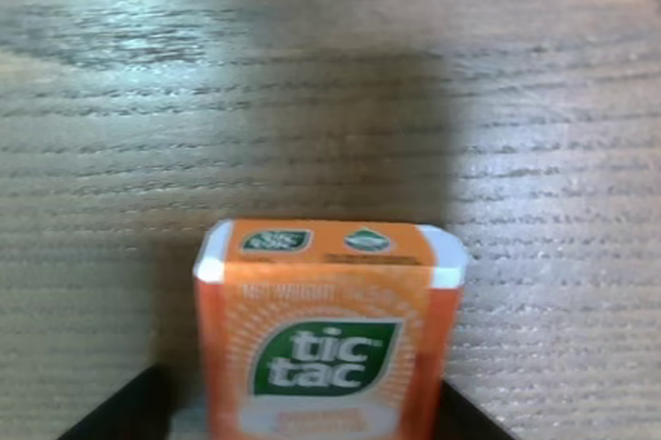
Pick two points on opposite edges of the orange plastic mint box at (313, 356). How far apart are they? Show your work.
Physical size ≈ 3.5 cm
Opposite edges: (203, 356), (445, 356)
Size in the image = 445 - 203 = 242 px
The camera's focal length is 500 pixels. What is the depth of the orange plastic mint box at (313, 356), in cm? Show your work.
Distance = focal length · physical size / size in the image = 500 · 3.5 / 242 = 7.2 cm
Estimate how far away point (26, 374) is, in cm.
9.5
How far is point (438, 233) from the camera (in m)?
0.08
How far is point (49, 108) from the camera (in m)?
0.08
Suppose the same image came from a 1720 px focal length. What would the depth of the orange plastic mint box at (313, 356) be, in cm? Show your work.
Distance = focal length · physical size / size in the image = 1720 · 3.5 / 242 = 24.9 cm
